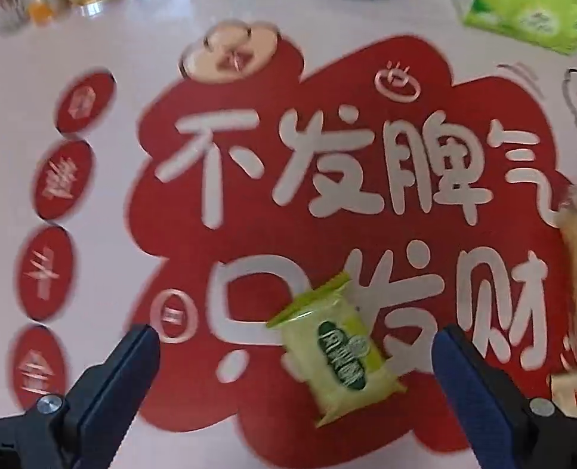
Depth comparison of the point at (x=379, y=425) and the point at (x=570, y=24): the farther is the point at (x=570, y=24).
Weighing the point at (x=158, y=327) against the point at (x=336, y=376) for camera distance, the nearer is the point at (x=336, y=376).
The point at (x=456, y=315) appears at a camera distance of 19.0 cm.
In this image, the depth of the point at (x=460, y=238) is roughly 20.4 cm.
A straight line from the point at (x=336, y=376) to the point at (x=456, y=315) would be 7.9 cm long.
